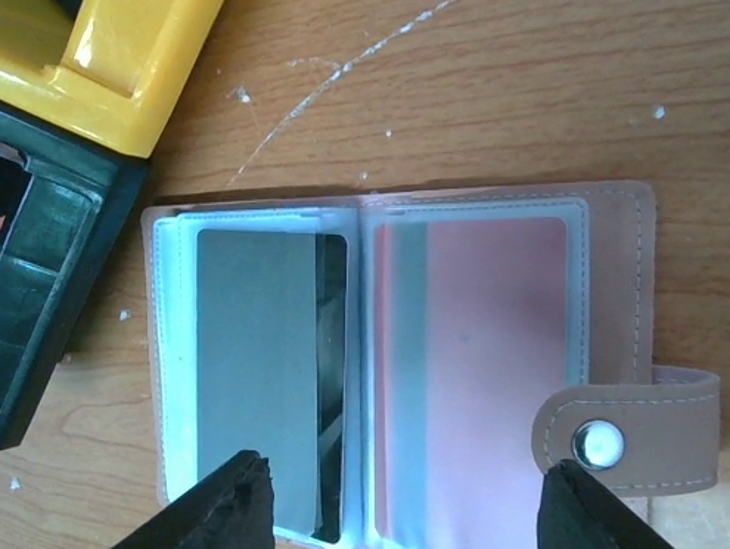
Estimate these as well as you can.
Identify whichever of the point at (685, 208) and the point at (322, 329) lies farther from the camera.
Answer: the point at (322, 329)
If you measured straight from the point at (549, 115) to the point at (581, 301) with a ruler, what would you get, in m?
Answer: 0.046 metres
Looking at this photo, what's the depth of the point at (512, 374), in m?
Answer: 0.132 metres
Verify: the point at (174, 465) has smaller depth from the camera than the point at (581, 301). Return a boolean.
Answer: false
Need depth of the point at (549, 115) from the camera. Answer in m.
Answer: 0.136 metres
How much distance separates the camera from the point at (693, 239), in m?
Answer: 0.121 metres
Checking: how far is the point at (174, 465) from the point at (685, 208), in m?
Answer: 0.168 metres
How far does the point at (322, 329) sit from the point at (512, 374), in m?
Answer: 0.053 metres
